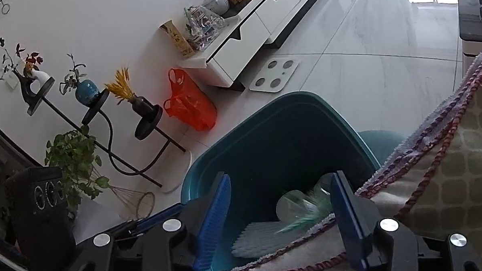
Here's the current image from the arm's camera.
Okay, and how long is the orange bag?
Looks like 1.2 feet.

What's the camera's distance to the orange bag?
That's 4.7 feet.

